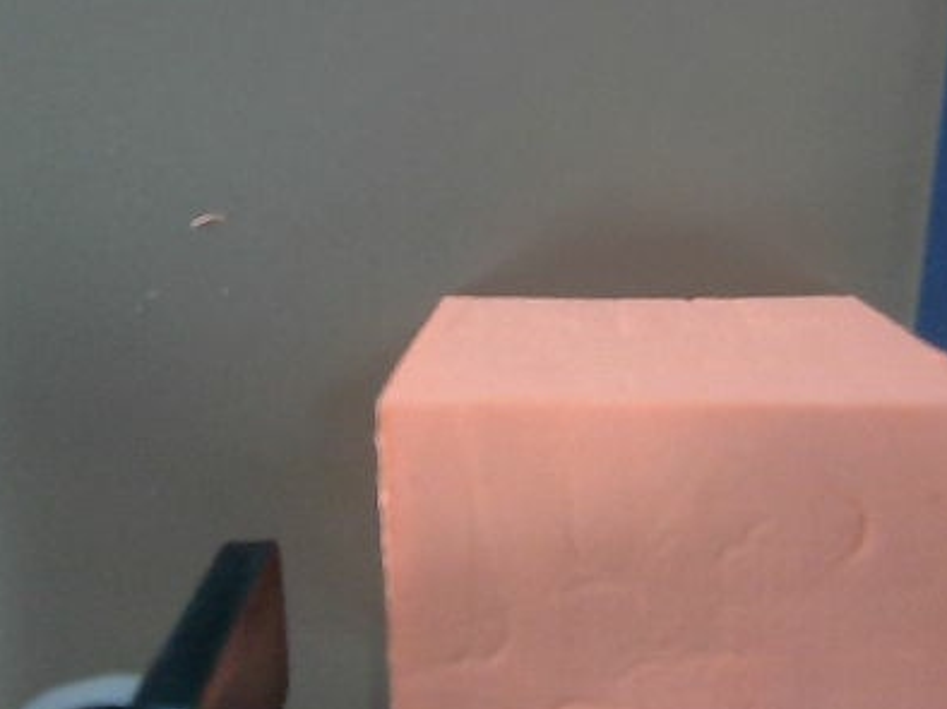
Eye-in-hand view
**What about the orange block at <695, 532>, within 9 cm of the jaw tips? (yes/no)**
Yes

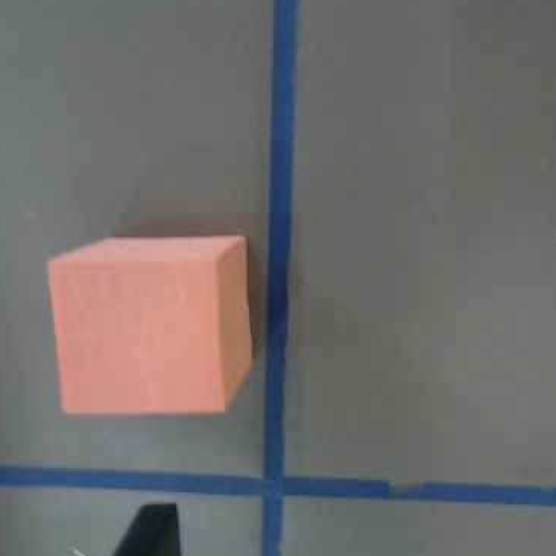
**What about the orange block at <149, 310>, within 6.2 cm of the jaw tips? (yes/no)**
No

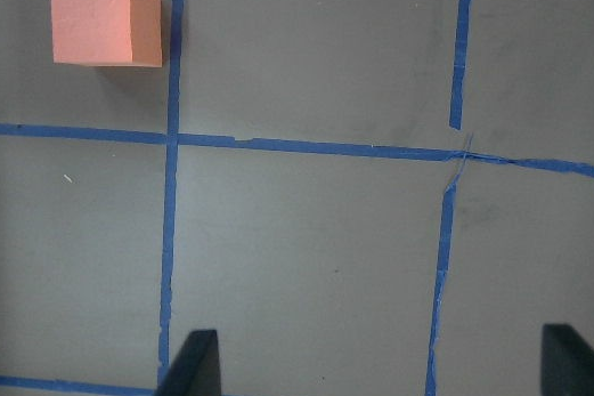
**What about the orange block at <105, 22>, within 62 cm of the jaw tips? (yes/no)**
Yes

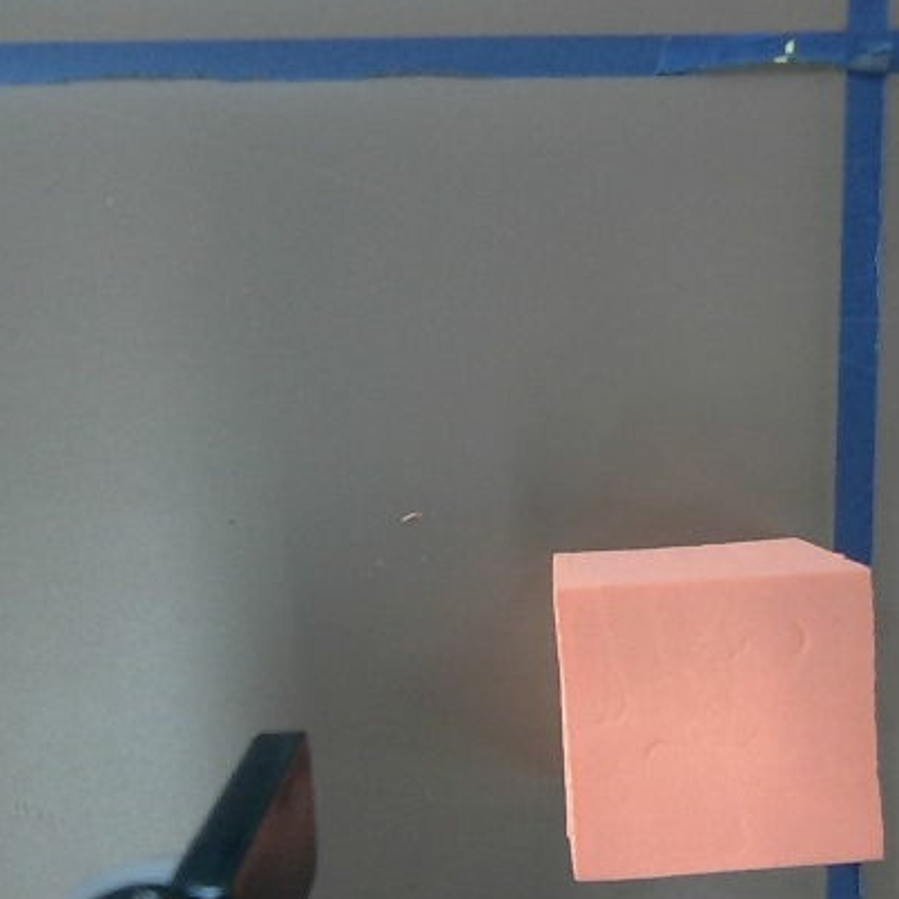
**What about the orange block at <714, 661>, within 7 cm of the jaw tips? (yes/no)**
Yes

